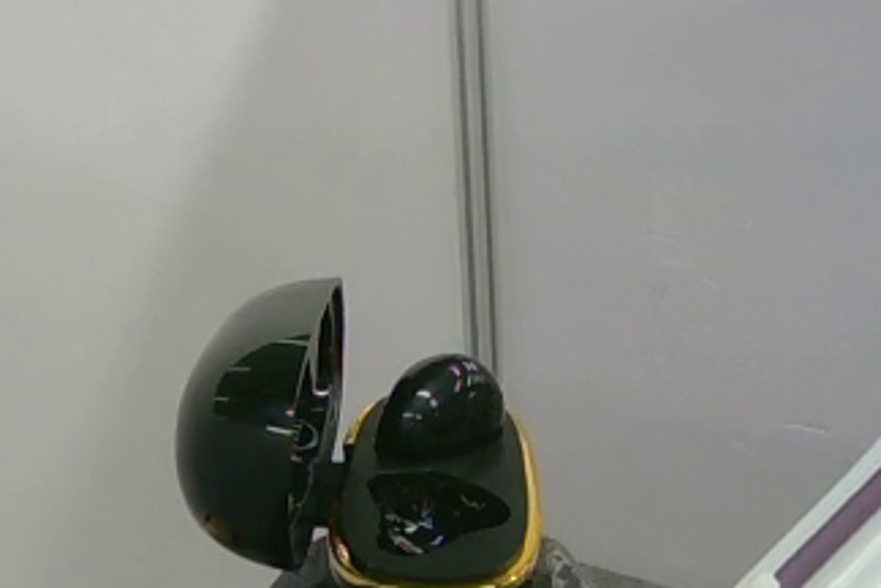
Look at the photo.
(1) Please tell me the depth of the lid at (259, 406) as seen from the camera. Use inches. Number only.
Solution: 4.3
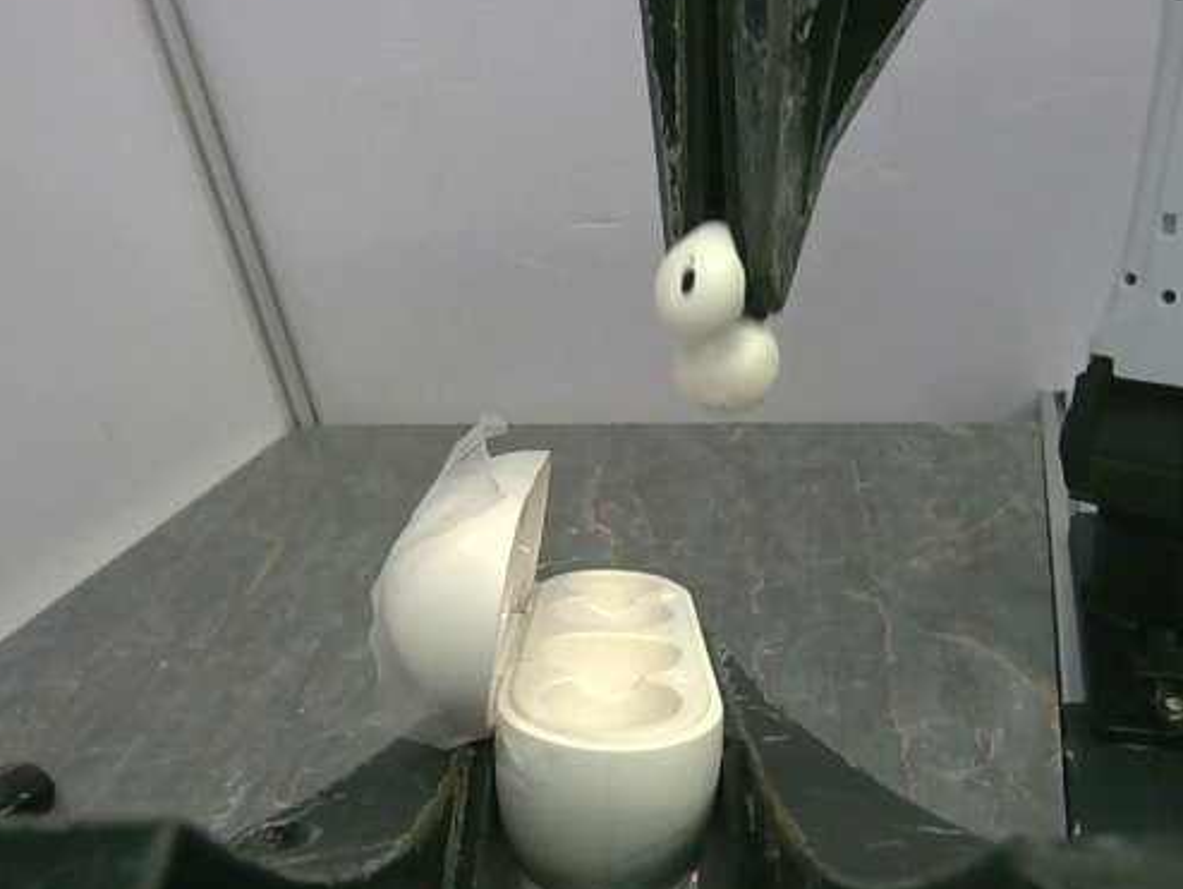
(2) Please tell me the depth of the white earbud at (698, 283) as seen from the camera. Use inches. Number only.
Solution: 4.9
